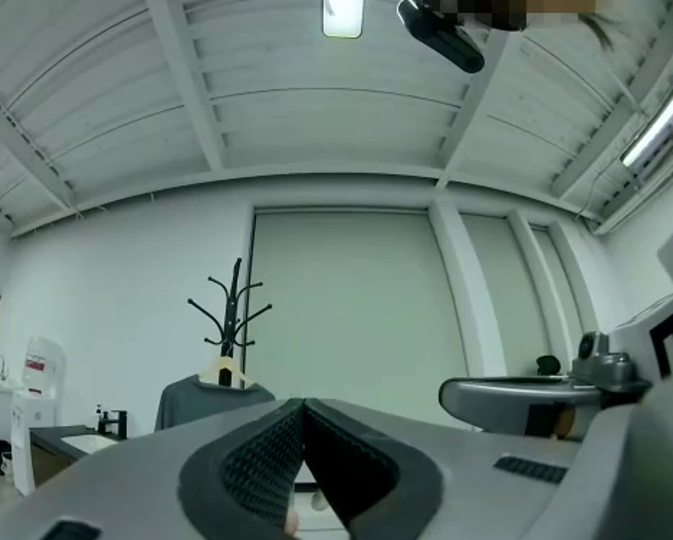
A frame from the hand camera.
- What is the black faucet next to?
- The black faucet is next to a white sink basin.
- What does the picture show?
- A wide-angle view past a gripper's dark jaws shows a white room with a coat rack, a garment on a hanger, a water dispenser, a sink and covered windows.
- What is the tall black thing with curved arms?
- It is a coat rack.
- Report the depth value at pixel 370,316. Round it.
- 1.5 m
